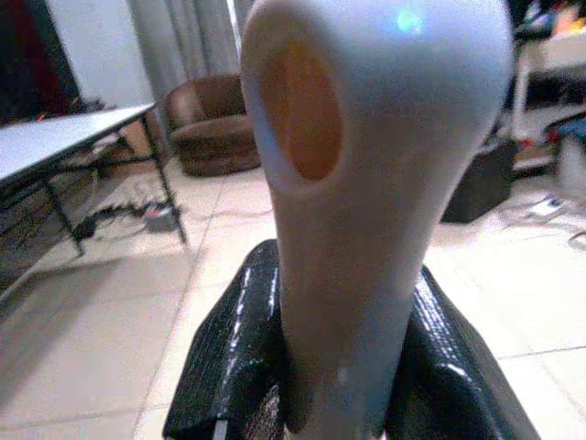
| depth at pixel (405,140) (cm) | 4.8 |
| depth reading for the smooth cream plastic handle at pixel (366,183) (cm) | 5.1 |
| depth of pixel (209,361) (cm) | 5.6 |
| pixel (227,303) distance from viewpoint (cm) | 6.5 |
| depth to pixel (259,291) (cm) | 6.4 |
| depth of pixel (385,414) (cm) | 7.5 |
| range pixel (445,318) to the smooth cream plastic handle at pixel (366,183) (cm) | 2.8 |
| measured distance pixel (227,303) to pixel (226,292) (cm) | 0.5 |
